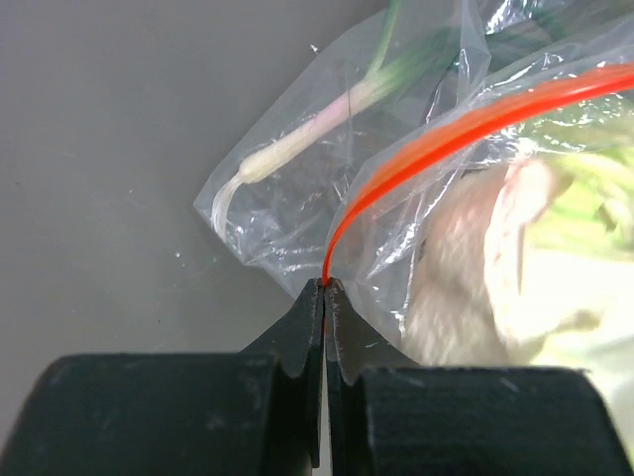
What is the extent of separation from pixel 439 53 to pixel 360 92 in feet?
0.20

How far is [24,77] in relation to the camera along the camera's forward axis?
0.21 metres

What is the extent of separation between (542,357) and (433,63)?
221 millimetres

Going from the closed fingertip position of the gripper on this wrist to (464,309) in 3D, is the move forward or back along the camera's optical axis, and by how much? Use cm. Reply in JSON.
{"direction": "back", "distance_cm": 4.8}

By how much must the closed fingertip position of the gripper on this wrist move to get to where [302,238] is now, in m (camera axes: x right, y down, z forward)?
(-0.013, -0.019, 0.088)

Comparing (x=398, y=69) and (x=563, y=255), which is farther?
(x=398, y=69)

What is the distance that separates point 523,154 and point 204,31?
0.21m

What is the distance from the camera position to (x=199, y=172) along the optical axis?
22.9cm

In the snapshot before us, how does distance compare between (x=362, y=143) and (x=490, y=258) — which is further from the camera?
(x=362, y=143)

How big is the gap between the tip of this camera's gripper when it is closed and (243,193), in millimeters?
109

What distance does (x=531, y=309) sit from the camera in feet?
0.29

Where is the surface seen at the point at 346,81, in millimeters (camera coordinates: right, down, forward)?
(15, -100, 247)

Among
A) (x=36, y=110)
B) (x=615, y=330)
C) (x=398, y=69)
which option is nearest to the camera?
(x=615, y=330)

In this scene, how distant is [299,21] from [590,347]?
0.788 feet

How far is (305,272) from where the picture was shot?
0.23 metres

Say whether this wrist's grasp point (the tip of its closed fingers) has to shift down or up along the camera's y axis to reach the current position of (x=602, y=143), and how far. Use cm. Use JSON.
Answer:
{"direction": "up", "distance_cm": 4.4}

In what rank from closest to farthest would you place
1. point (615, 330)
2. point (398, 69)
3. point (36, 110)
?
point (615, 330) < point (36, 110) < point (398, 69)

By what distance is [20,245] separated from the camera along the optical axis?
207 millimetres

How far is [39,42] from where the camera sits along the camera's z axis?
214 mm

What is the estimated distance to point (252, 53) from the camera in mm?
239

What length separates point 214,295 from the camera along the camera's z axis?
0.744ft

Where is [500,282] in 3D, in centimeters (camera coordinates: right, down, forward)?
(4.3, 1.0, 9.2)

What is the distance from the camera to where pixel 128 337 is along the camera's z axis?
216 millimetres

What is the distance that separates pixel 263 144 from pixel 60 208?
0.390 feet

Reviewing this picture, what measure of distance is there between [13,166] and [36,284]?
6.6 cm

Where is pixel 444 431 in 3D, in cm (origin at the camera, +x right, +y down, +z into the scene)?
(1.0, 1.5, 3.0)

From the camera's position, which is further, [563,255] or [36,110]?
[36,110]
